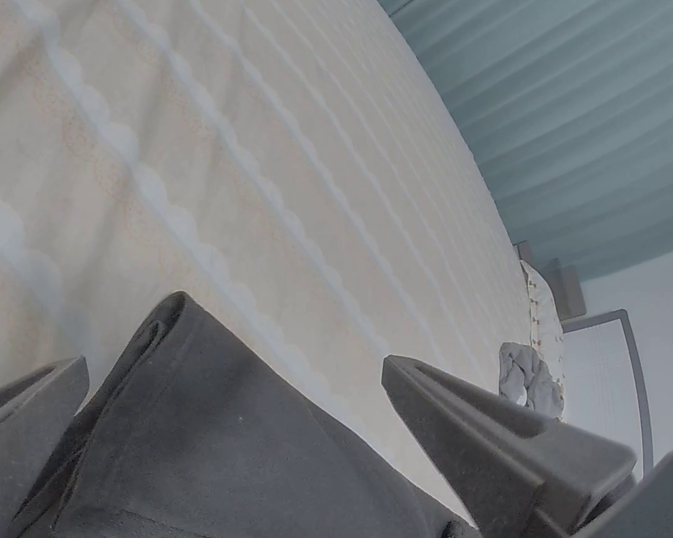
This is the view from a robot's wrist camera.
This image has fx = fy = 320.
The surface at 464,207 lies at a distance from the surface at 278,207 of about 61 cm.
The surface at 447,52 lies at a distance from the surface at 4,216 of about 154 cm.
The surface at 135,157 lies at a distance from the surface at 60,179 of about 4 cm.
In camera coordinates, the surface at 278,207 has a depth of 23 cm.
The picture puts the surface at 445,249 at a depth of 52 cm.
